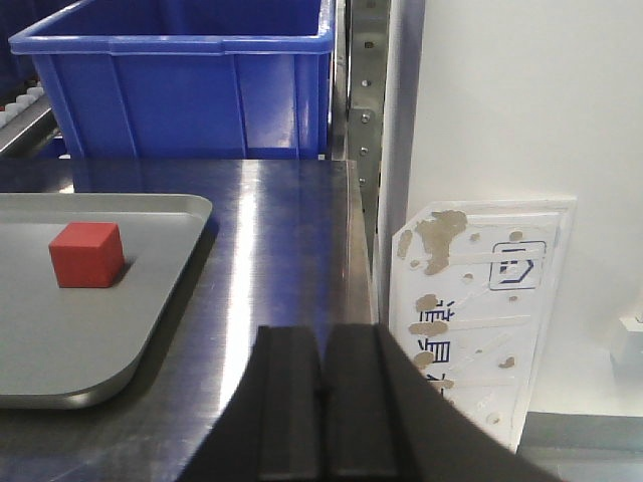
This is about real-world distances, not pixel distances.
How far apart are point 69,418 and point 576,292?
2.927 ft

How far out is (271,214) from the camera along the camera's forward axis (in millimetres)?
470

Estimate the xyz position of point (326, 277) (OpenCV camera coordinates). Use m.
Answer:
(0.004, 0.040, 0.375)

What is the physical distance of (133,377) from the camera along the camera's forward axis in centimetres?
29.1

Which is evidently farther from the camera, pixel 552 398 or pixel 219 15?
pixel 552 398

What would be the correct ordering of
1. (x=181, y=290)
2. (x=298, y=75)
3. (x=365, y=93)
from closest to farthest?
(x=181, y=290) → (x=298, y=75) → (x=365, y=93)

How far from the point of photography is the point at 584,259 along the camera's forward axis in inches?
35.14

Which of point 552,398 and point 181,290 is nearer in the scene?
point 181,290

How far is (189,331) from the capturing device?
0.324 metres

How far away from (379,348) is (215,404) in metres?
0.202

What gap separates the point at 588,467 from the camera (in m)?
1.071

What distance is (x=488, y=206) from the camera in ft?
2.748

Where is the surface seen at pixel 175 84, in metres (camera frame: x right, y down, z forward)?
(-0.162, -0.155, 0.553)

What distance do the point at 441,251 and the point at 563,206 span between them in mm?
215

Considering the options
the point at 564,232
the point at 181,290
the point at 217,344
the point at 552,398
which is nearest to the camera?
the point at 217,344

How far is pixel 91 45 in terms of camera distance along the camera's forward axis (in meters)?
0.527

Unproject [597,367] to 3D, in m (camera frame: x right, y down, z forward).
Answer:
(0.551, 0.286, 1.003)

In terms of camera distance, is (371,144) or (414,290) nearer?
(371,144)

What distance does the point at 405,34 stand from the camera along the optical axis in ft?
2.651

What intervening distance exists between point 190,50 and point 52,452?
400 millimetres

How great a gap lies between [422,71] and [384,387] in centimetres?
74.7

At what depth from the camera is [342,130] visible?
711 mm

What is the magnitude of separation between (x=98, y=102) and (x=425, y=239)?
1.765 feet
